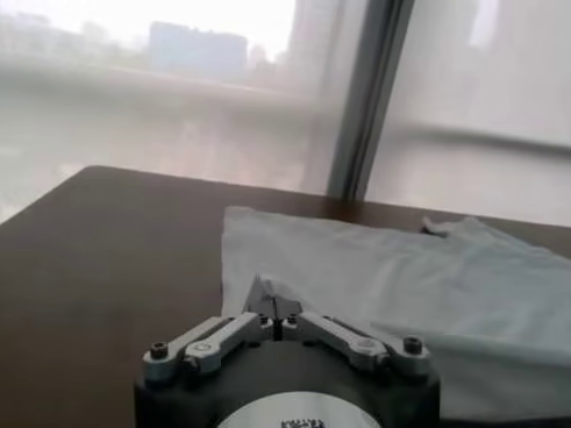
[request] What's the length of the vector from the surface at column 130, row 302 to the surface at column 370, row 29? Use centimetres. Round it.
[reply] Estimated: 76 centimetres.
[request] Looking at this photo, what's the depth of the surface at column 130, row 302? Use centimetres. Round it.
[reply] Close to 34 centimetres.
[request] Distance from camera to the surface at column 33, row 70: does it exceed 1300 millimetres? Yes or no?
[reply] no
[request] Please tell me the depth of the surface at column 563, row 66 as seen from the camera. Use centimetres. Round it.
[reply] That's 93 centimetres.
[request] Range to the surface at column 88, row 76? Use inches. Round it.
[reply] The depth is 31 inches.
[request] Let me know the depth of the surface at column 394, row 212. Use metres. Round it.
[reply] Roughly 0.72 metres.
